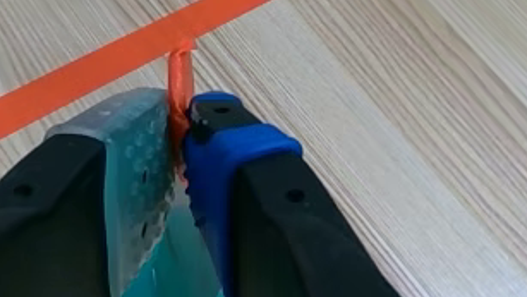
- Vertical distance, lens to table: 11.9 inches
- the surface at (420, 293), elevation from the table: 0.0 inches
